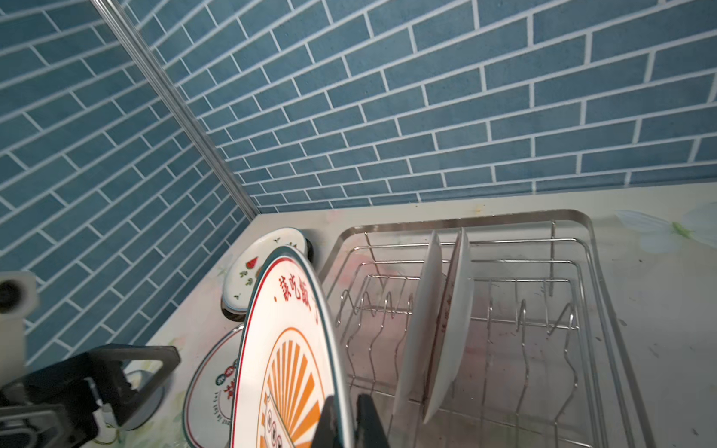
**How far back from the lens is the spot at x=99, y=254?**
617 mm

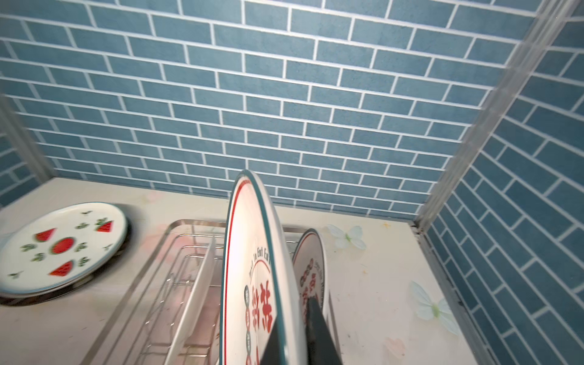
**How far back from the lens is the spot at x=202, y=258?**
486 mm

